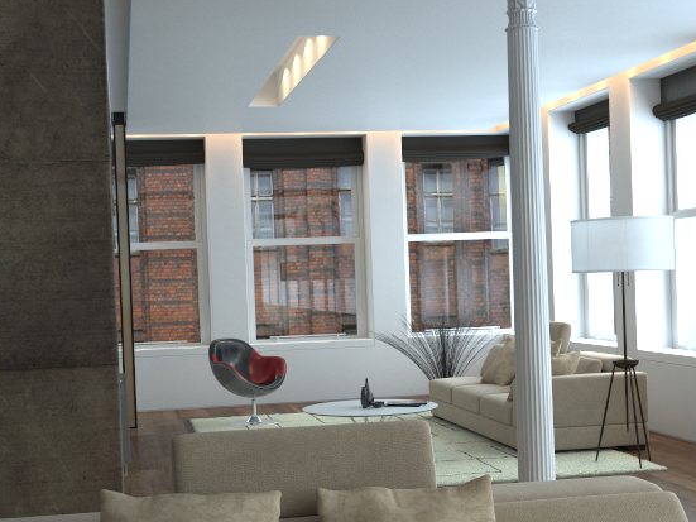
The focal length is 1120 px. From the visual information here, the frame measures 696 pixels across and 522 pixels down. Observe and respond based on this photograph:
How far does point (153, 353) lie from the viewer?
40.0 feet

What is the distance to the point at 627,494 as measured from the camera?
3465 mm

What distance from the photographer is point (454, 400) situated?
995 centimetres

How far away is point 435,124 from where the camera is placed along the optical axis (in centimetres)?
1216

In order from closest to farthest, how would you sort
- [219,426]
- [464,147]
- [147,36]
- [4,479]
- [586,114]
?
[4,479]
[147,36]
[219,426]
[586,114]
[464,147]

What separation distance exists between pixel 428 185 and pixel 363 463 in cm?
1007

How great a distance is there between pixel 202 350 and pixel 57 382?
689 cm

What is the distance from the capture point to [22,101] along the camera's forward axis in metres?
5.42

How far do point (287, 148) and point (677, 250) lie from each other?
486cm

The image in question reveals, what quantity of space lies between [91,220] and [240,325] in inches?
275

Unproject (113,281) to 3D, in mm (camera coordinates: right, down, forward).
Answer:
(-1159, 100, 5491)

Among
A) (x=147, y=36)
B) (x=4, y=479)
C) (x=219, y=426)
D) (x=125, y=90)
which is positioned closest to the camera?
(x=4, y=479)

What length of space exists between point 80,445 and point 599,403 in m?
4.36

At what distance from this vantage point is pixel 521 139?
18.5ft

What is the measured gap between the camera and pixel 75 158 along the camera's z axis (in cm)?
547

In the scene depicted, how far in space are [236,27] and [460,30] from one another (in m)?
1.50

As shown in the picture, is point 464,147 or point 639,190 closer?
point 639,190

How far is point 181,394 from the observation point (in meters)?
12.3

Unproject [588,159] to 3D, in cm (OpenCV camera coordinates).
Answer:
(243, -102, 1148)

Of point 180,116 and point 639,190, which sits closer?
point 639,190

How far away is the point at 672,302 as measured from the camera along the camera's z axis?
9.75 m

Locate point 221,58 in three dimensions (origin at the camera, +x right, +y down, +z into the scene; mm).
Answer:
(-913, -1456, 8109)

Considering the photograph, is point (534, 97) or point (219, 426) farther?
point (219, 426)
